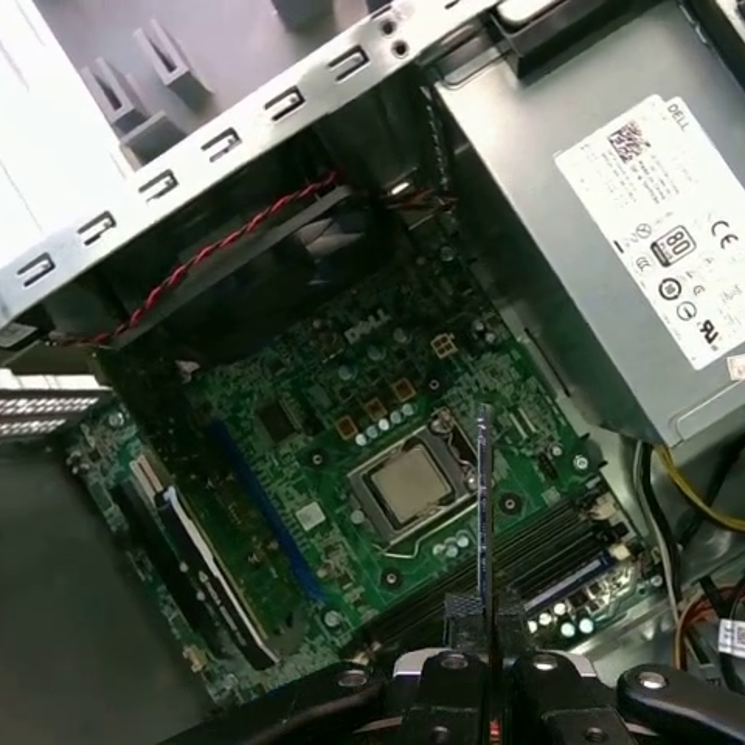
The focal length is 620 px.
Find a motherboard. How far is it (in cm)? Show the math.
Pixel: (284, 489)
Opposite edges: (141, 578), (560, 408)
Size in the image = sqrt((560 - 141)^2 + (578 - 408)^2) = 452 px
Real size ≈ 24.6 cm
Distance from the camera = focal length * real size / size in the image = 620 * 24.6 / 452 = 33.7 cm
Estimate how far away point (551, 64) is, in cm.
18.8
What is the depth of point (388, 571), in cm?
32.8
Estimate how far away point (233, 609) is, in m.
0.26
